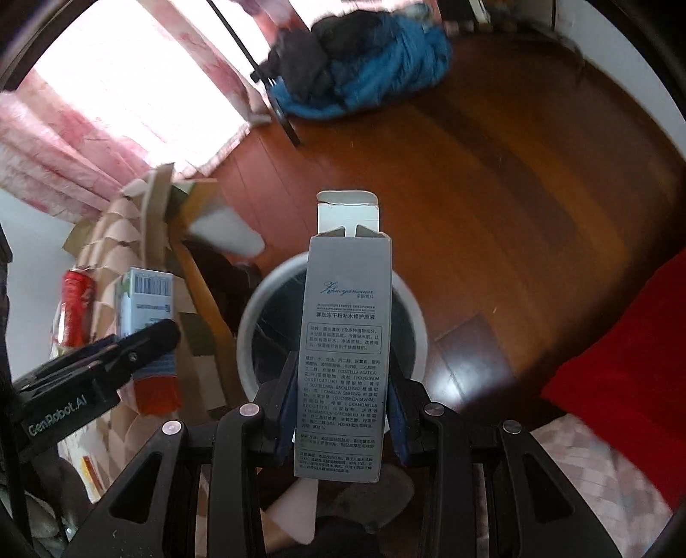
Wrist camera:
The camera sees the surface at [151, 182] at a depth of 359mm.
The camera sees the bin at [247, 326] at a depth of 344mm.
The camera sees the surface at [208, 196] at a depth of 478mm.
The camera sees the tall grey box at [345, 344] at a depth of 98mm.
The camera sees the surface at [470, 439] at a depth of 64mm.
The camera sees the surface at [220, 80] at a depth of 599mm.
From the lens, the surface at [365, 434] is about 90mm away.
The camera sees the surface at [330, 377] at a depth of 96mm.
